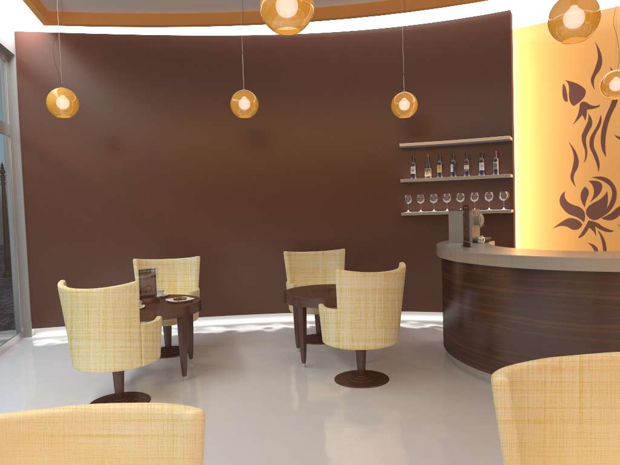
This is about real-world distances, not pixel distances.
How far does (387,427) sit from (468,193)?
12.7 feet

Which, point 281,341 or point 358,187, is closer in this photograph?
point 281,341

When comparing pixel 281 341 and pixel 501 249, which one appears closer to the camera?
pixel 501 249

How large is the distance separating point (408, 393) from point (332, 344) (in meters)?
0.72

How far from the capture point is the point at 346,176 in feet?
23.4

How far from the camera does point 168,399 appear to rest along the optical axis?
435cm

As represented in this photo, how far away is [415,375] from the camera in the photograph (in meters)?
4.77

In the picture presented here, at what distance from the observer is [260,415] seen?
396 centimetres

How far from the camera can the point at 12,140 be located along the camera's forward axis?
260 inches

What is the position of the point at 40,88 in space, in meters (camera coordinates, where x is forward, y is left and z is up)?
(6.69, 3.36, 1.79)

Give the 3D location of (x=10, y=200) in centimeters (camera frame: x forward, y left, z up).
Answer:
(647, 361, 38)

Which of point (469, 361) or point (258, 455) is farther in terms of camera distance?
point (469, 361)

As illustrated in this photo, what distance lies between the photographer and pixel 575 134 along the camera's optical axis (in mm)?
6800

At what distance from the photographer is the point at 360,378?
4.64m

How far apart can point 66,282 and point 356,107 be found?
4.36 meters

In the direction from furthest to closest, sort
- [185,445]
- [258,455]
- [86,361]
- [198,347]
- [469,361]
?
[198,347]
[469,361]
[86,361]
[258,455]
[185,445]

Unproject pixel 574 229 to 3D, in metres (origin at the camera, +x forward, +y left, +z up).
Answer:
(6.87, -3.39, 0.03)

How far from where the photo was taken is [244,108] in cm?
558

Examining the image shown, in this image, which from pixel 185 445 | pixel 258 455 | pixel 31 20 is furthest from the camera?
pixel 31 20

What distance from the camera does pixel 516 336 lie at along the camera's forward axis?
13.9 feet

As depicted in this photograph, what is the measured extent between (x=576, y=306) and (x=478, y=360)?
1000mm

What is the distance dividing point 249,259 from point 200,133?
70.1 inches

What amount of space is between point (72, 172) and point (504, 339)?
545 cm
